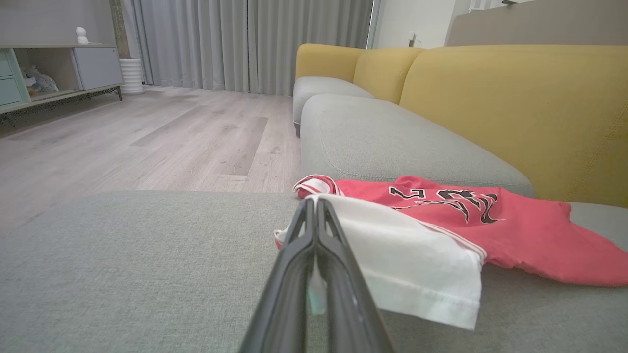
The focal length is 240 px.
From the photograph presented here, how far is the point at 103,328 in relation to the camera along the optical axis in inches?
6.24

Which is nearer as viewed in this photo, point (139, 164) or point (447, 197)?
point (447, 197)

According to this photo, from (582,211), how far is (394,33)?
8.204ft

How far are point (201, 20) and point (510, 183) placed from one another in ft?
11.926

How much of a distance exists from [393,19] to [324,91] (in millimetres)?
1482

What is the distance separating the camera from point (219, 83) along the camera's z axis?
3.262 metres

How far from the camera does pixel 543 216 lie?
30.7cm

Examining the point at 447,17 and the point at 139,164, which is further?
the point at 447,17

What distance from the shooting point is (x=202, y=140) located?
151.6 cm

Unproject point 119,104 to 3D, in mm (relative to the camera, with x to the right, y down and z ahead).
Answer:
(-1773, -756, 2120)

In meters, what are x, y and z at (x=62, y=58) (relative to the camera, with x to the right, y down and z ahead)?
(-1.895, -0.972, 1.681)

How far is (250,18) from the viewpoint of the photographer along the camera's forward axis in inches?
116.04

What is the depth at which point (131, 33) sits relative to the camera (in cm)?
277.1

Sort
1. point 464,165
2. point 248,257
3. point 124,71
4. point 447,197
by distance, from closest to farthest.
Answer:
point 248,257, point 447,197, point 464,165, point 124,71

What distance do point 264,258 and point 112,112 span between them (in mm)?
2425

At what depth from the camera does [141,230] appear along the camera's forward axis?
25.4cm

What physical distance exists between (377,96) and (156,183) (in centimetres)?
155.2

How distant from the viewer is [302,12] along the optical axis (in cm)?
296.7

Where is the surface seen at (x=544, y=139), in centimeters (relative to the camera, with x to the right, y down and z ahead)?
(61.6, -12.7, 61.6)

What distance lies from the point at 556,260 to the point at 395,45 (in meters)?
2.599

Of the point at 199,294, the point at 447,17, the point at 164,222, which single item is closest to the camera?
the point at 199,294

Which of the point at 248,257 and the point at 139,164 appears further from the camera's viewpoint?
the point at 139,164

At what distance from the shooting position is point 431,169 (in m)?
0.555
